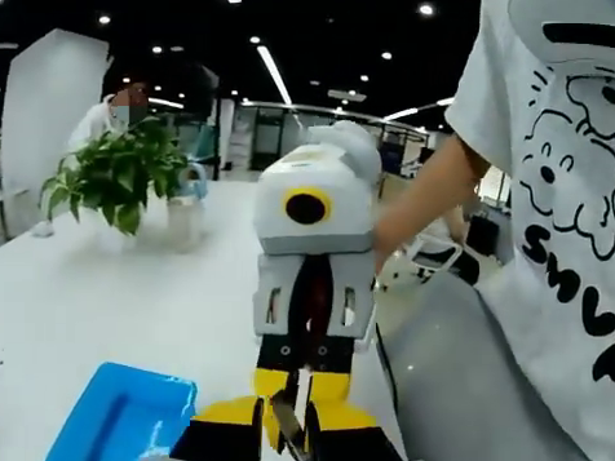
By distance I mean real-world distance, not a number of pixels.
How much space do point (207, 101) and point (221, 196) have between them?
105.5cm

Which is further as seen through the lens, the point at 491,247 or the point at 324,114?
the point at 324,114

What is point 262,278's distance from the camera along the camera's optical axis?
7.09 inches

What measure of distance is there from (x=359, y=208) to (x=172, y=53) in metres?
4.467

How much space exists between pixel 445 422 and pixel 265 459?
20.8 cm

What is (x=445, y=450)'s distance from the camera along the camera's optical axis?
201 millimetres

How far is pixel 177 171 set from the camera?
2.003 ft

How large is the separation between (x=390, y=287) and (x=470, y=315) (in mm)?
1929

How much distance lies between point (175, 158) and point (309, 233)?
594 millimetres

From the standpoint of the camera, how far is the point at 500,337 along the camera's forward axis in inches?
9.59

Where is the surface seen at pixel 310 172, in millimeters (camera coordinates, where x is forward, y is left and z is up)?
(144, -2, 31)

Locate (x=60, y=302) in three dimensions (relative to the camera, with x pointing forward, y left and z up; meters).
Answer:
(0.346, 0.470, -0.120)

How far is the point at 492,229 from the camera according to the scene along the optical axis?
3.128 meters

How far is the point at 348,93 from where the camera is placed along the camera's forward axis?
5136 mm

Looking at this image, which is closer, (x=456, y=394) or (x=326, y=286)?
(x=326, y=286)

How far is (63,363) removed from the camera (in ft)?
0.762

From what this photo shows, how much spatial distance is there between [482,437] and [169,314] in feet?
1.568

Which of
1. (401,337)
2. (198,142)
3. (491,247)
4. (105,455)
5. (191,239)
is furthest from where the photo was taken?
(491,247)

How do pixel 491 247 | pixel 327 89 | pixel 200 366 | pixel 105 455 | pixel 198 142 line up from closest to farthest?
pixel 105 455, pixel 200 366, pixel 198 142, pixel 491 247, pixel 327 89

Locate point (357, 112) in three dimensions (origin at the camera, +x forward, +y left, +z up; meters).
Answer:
(6.066, -1.212, 2.841)

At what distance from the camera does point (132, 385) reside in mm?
225

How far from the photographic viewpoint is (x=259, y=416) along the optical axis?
0.079 meters

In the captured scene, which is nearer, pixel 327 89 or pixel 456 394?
pixel 456 394
